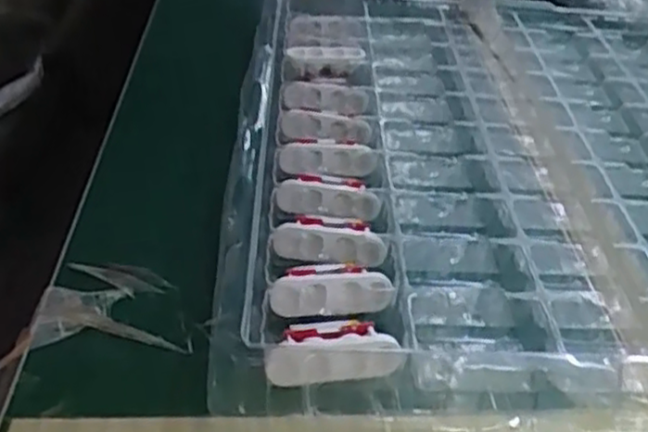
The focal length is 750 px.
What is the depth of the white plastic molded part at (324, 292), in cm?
38.5
